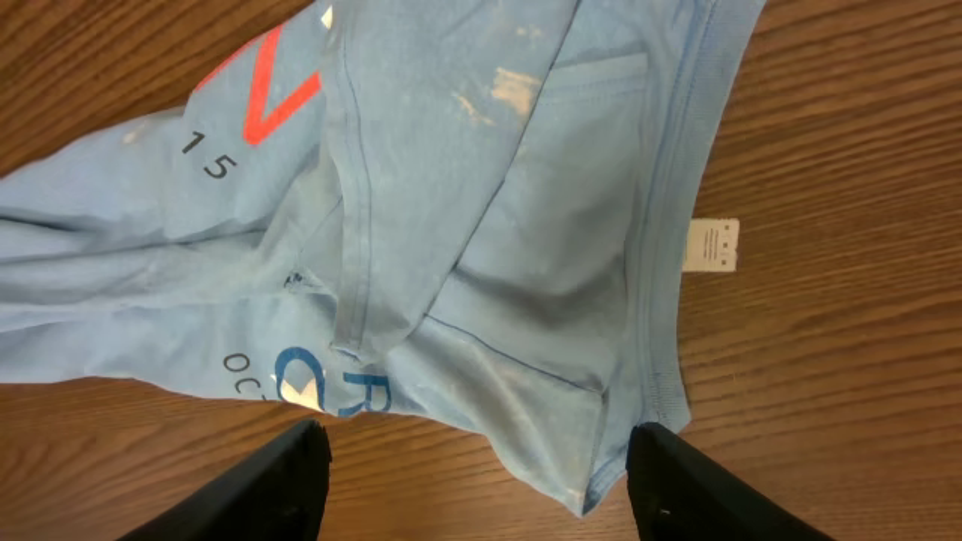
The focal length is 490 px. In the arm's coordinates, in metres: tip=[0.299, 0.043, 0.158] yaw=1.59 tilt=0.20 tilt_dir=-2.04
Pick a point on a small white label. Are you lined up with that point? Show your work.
Small white label: pixel (713, 233)
Going straight down, the gripper lands at: (536, 231)
Gap right in the image ≈ 0.084 m
Gap up in the image ≈ 0.004 m
Image right, in the arm's axes = (cos(yaw), sin(yaw)) = (cos(1.59), sin(1.59)) = (-0.019, 1.000)
Image up, in the arm's axes = (-sin(yaw), cos(yaw)) = (-1.000, -0.019)
Move = gap right * image right + gap up * image up = 0.084 * (-0.019, 1.000) + 0.004 * (-1.000, -0.019) = (-0.006, 0.084) m
Target = tip + move = (0.299, 0.043) + (-0.006, 0.084) = (0.293, 0.127) m
Distance to move = sqrt((-0.006)^2 + 0.084^2) = 0.084 m
Lined up (within 0.02 m)? 0.084 >= 0.02, so no
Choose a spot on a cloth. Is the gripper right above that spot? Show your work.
Cloth: pixel (376, 235)
Going straight down, the gripper lands at: (536, 231)
Gap right in the image ≈ -0.084 m
Gap up in the image ≈ -0.005 m
Image right, in the arm's axes = (cos(yaw), sin(yaw)) = (cos(1.59), sin(1.59)) = (-0.019, 1.000)
Image up, in the arm's axes = (-sin(yaw), cos(yaw)) = (-1.000, -0.019)
Move = gap right * image right + gap up * image up = -0.084 * (-0.019, 1.000) + (-0.005) * (-1.000, -0.019) = (0.007, -0.084) m
Target = tip + move = (0.299, 0.043) + (0.007, -0.084) = (0.306, -0.041) m
Distance to move = sqrt(0.007^2 + (-0.084)^2) = 0.084 m
Lined up (within 0.02 m)? 0.084 >= 0.02, so no
